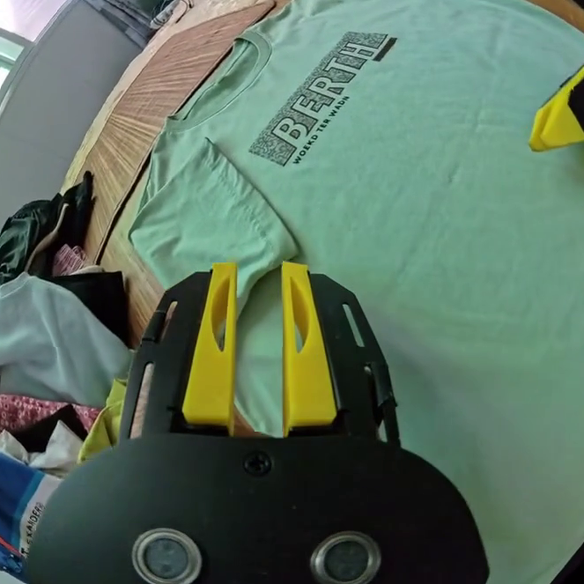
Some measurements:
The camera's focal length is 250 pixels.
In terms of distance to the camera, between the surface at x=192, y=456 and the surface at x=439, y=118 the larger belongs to the surface at x=439, y=118.
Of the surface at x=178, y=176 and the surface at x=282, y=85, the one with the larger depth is the surface at x=178, y=176.
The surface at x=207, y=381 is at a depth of 6.9 centimetres.
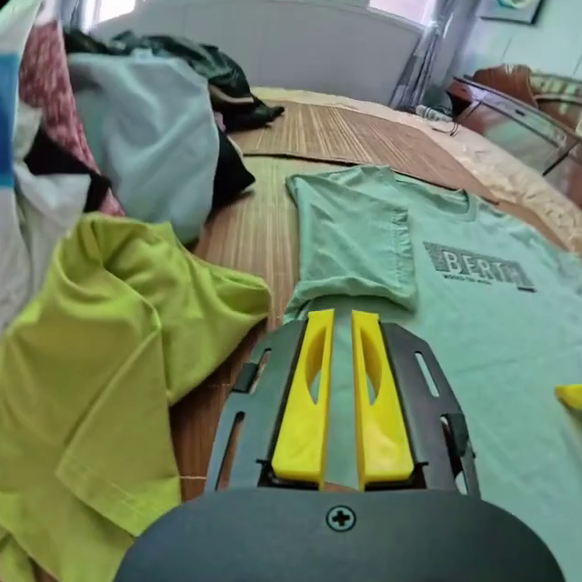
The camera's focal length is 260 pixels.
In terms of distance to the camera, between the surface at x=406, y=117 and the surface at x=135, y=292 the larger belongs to the surface at x=406, y=117.
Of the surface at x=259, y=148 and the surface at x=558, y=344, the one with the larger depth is the surface at x=259, y=148.
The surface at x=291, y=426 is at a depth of 6.9 centimetres.
